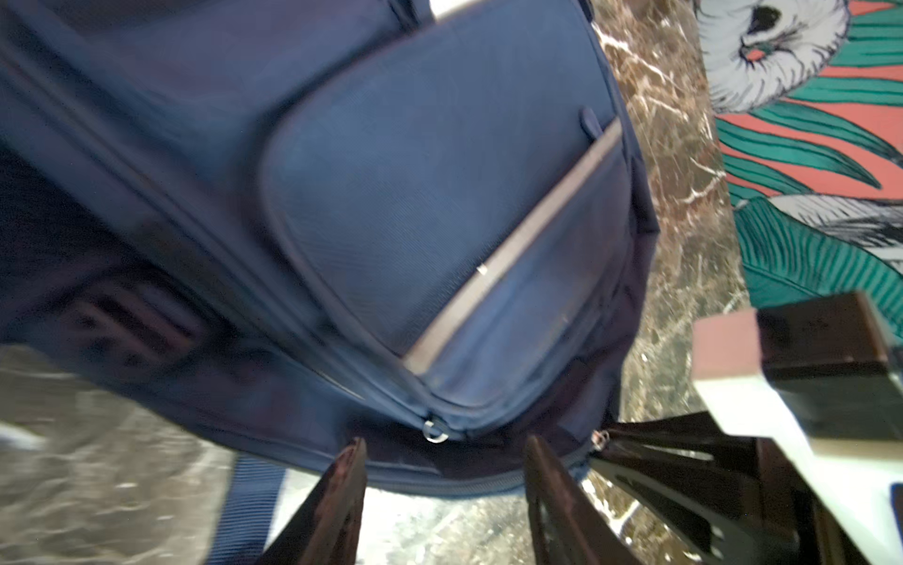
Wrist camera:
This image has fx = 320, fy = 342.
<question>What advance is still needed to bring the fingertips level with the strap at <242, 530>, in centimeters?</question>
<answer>Roughly 1.9 cm.</answer>
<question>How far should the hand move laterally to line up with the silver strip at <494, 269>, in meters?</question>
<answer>Looks like 0.025 m to the right.</answer>
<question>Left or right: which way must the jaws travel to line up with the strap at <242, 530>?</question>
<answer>left</answer>
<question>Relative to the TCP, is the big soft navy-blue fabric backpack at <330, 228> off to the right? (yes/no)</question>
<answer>no</answer>
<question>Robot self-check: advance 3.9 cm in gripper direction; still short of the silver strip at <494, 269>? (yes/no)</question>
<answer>yes</answer>
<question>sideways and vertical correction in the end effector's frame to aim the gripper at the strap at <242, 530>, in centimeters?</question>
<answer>It's 9.4 cm to the left and 8.0 cm down.</answer>
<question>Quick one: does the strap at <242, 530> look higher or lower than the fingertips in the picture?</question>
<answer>In the picture, the strap at <242, 530> appears lower than the fingertips.</answer>
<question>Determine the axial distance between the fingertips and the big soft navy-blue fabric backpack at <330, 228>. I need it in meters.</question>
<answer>Around 0.053 m to go.</answer>
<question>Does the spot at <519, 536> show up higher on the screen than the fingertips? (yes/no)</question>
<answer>No.</answer>
